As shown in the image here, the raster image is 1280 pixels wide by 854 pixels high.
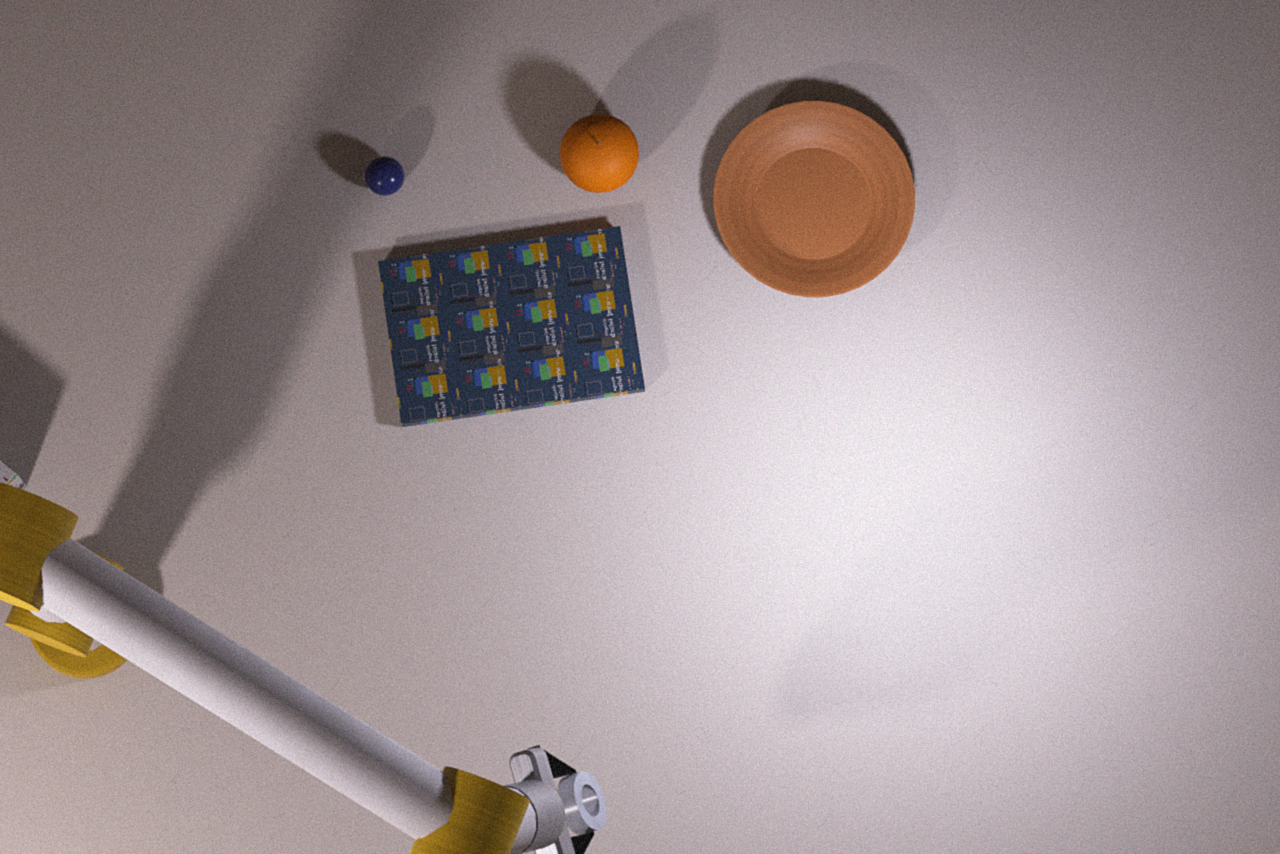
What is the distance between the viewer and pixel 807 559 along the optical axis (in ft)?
15.18

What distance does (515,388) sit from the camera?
4.64 metres

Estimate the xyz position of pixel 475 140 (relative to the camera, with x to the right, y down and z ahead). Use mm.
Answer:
(-165, -288, 4702)

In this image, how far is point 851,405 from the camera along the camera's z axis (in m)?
4.65

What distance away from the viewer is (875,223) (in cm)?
468.0

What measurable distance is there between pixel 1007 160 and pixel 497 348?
1.794 ft

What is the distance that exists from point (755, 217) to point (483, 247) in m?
0.27

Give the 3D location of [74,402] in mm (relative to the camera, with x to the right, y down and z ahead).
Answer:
(-562, -24, 4653)

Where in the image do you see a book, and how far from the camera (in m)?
(511, 326), 4.649 m

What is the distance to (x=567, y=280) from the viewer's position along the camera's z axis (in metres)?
4.66

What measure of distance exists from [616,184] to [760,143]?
15.6 centimetres

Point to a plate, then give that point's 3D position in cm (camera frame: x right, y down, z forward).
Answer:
(814, 199), at (17.5, -22.8, 468.8)

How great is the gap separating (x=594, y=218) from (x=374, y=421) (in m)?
0.30

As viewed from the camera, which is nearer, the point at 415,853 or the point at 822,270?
the point at 415,853

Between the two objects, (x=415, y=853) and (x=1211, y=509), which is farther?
(x=1211, y=509)

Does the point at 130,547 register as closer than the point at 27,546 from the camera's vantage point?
No

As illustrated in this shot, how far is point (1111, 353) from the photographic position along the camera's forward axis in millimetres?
4664

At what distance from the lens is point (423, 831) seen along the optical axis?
4.20 m

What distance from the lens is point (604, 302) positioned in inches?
183.23
